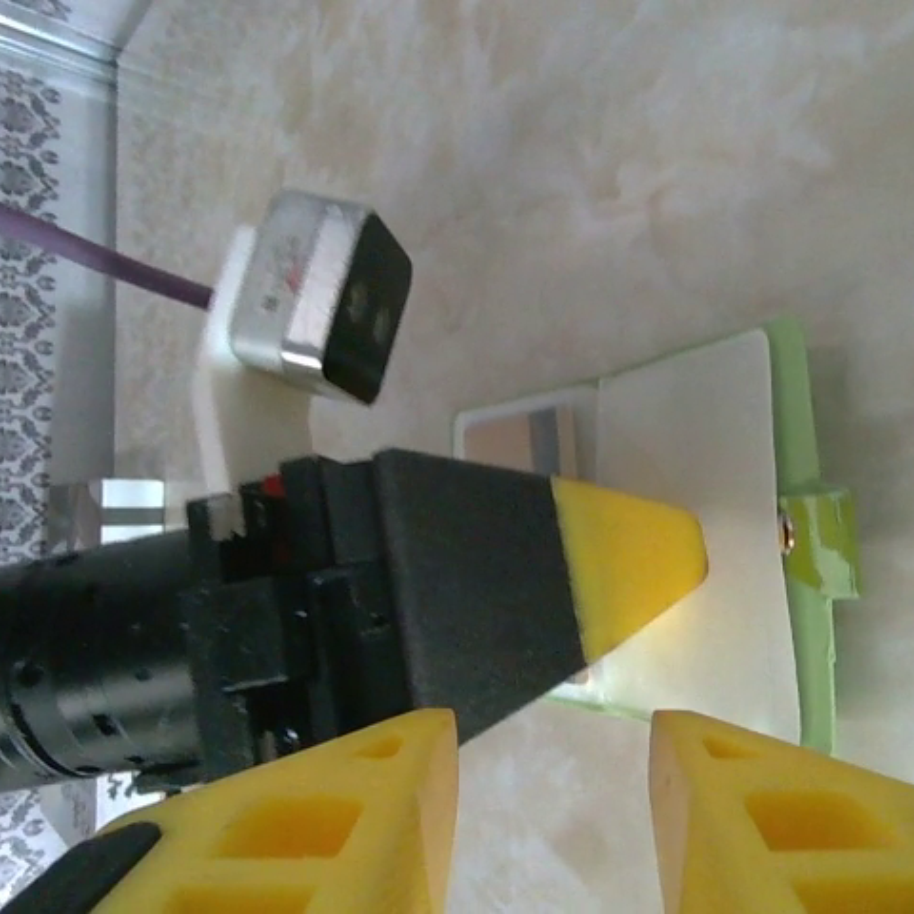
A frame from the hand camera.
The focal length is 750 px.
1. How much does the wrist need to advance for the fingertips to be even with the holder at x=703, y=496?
Close to 99 millimetres.
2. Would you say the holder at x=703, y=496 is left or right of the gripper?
Right, that's it.
